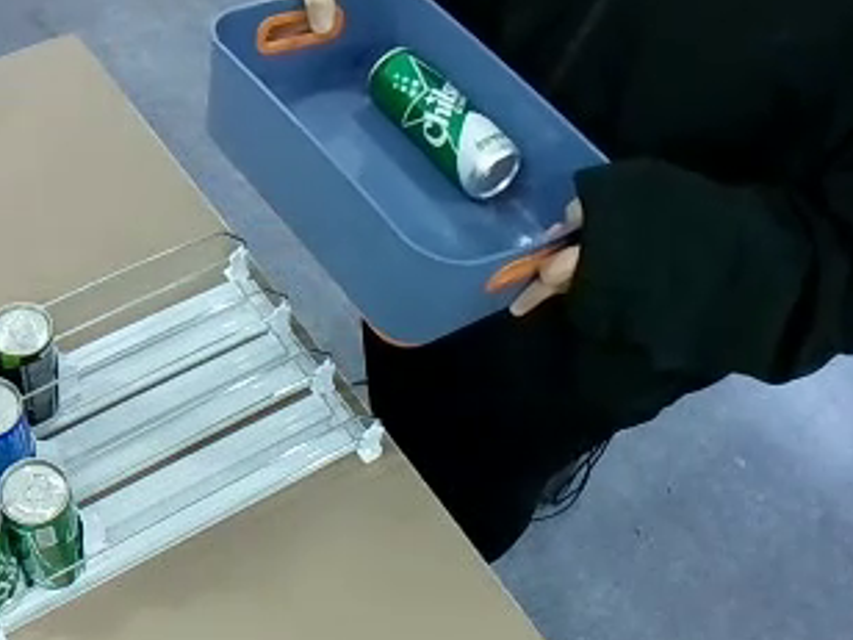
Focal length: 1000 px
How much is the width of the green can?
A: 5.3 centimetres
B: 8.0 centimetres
A: 5.3 centimetres
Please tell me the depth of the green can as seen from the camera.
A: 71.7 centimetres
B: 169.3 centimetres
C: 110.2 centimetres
A: 71.7 centimetres
